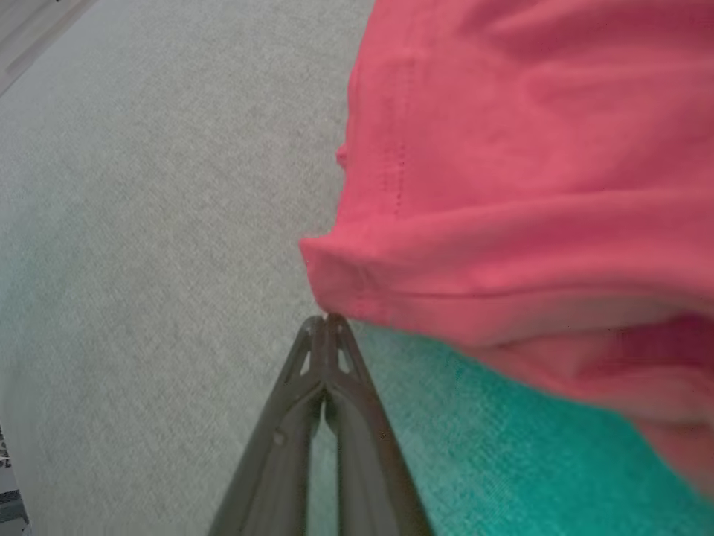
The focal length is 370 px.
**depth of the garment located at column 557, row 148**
Roughly 8.3 centimeters.

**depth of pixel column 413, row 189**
Roughly 9.1 centimeters.

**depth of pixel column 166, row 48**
Roughly 25.4 centimeters.

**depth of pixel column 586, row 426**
Roughly 9.3 centimeters.

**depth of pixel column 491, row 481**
Roughly 9.3 centimeters.

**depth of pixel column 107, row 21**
Roughly 32.5 centimeters.

